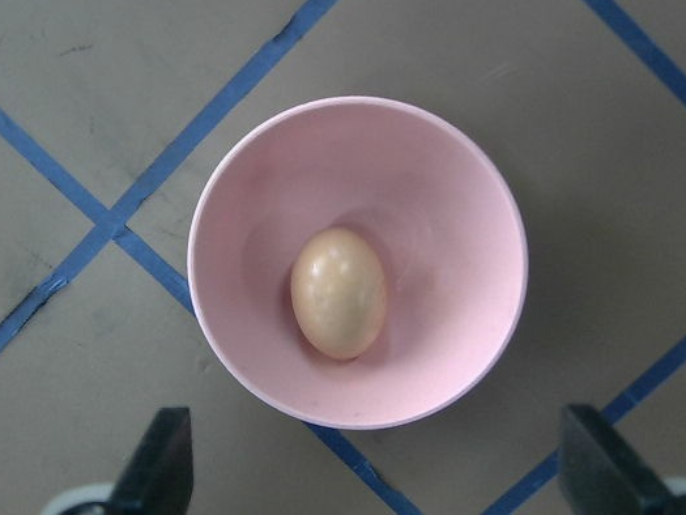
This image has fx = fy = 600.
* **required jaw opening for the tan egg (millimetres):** 41
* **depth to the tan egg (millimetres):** 259
